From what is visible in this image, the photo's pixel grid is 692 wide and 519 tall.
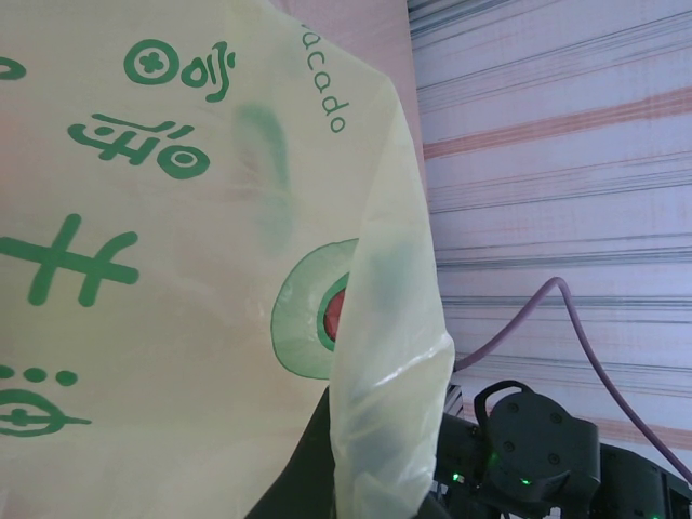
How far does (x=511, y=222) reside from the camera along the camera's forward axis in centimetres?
74.8

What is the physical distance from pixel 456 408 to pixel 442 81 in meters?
0.627

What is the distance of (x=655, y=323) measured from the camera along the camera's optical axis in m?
0.663

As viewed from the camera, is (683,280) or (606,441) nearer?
(683,280)

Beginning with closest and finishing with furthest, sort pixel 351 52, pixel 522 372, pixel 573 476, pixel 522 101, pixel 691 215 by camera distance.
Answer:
1. pixel 573 476
2. pixel 351 52
3. pixel 691 215
4. pixel 522 101
5. pixel 522 372

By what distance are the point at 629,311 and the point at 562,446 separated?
1.656 ft

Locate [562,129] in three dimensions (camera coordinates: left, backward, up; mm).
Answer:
(-361, -682, 208)

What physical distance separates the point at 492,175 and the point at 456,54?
0.738 feet

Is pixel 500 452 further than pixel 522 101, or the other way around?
pixel 522 101

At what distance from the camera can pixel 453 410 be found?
82.0 centimetres

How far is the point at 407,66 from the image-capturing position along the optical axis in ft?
2.331

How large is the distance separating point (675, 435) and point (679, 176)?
418 millimetres

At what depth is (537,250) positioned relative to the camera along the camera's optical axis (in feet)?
2.410

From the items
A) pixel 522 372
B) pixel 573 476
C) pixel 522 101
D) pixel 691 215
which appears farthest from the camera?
pixel 522 372

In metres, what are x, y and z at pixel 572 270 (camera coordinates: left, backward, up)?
(-0.392, -0.712, -0.024)

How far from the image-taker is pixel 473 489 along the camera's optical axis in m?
0.335

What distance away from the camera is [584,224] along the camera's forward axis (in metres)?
0.690

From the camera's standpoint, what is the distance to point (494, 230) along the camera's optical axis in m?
0.767

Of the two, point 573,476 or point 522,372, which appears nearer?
point 573,476

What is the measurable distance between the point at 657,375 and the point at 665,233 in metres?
0.234

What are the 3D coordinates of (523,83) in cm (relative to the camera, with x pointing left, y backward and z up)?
(-30.5, -70.0, 28.9)

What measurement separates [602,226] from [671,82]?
0.727 feet

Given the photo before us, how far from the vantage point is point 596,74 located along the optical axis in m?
0.645
